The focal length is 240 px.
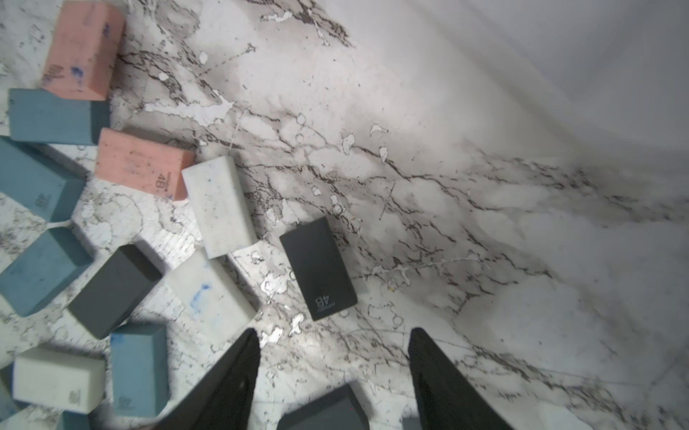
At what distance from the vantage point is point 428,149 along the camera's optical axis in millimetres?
122

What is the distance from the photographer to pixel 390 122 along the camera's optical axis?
0.403 feet

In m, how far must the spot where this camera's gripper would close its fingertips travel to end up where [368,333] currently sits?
0.042

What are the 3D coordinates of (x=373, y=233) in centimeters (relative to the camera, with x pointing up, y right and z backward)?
(-1.2, 2.0, -12.7)

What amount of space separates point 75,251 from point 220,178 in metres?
0.091

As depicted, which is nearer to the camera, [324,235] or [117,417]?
[324,235]

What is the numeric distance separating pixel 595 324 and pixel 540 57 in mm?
129

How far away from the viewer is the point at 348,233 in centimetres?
12.8

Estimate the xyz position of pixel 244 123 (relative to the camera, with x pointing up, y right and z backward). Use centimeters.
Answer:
(4.2, -4.8, -12.7)

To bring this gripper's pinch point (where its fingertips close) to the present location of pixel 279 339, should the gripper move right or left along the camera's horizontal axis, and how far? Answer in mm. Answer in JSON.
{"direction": "left", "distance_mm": 32}

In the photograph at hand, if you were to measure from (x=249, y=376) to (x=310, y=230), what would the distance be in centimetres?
6.0

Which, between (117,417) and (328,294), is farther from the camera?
(117,417)

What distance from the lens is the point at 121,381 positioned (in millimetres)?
129

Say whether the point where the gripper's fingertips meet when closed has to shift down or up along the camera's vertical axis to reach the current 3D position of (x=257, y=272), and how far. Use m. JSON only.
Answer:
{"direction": "up", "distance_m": 0.018}

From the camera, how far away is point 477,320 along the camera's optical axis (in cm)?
12.7

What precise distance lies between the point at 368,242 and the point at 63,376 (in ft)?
0.587

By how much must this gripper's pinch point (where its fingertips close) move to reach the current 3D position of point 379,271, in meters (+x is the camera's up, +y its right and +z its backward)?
(0.020, 0.023, -0.033)

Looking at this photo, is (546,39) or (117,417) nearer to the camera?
(546,39)

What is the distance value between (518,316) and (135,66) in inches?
9.36

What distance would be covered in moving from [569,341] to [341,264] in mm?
125

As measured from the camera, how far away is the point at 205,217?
0.398 feet

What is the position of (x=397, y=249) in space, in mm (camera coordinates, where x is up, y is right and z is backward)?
(-20, 32, -127)

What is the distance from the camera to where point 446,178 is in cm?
12.3

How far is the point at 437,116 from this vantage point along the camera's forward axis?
0.397 feet

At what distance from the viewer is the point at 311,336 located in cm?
13.3
